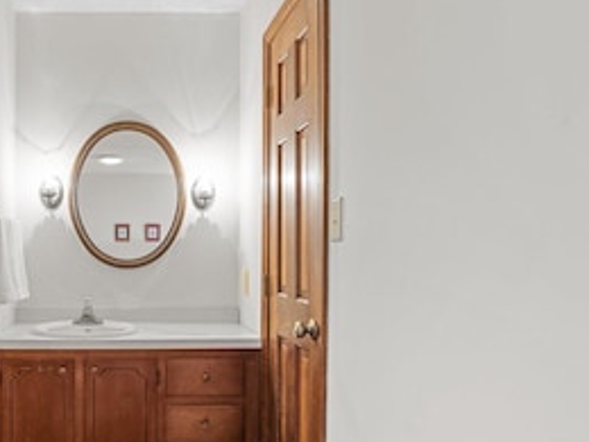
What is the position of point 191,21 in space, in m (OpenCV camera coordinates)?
(-0.54, -1.03, 3.76)

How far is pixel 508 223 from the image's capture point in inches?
49.1

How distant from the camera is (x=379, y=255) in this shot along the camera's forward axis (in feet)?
5.98

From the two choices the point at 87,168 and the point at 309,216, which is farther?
the point at 87,168

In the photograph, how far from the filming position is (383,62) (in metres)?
1.83

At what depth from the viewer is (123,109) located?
3.67m

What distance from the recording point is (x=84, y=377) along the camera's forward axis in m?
3.00

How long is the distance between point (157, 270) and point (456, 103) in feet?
8.22

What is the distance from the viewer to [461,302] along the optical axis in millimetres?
1404

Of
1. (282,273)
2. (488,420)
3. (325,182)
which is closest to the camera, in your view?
(488,420)

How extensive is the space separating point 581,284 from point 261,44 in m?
2.40

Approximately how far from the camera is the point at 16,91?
139 inches

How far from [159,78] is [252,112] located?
579mm

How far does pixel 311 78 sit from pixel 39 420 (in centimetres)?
182

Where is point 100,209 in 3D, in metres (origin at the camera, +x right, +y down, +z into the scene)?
(-1.00, -0.06, 3.62)

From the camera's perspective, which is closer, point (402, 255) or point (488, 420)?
point (488, 420)

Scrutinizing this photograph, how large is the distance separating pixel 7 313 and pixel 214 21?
6.00ft

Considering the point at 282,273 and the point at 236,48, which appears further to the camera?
the point at 236,48

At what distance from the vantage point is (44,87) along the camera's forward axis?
3566mm

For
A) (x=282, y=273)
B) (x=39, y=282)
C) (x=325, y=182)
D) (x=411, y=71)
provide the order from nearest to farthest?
(x=411, y=71)
(x=325, y=182)
(x=282, y=273)
(x=39, y=282)

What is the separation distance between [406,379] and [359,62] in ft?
2.79

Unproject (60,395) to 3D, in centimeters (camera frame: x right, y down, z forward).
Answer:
(-101, 76, 297)

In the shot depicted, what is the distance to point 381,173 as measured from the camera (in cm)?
183
